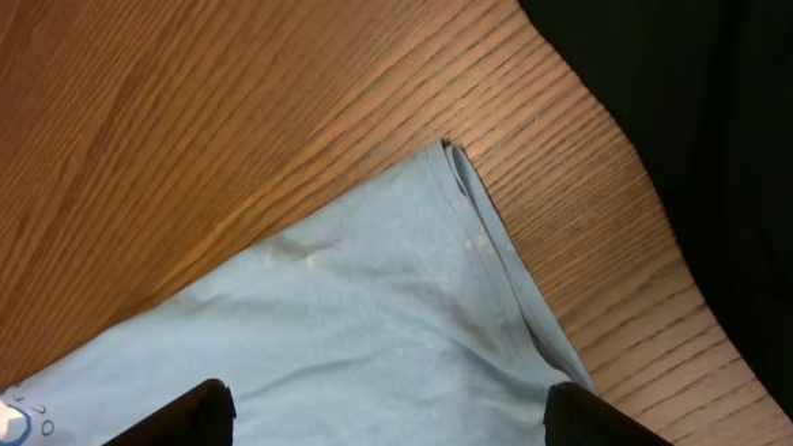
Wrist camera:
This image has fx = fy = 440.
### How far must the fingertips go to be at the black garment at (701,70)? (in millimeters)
198 millimeters away.

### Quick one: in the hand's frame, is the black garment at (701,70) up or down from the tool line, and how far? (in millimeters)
It's 61 millimeters up in the gripper's frame.

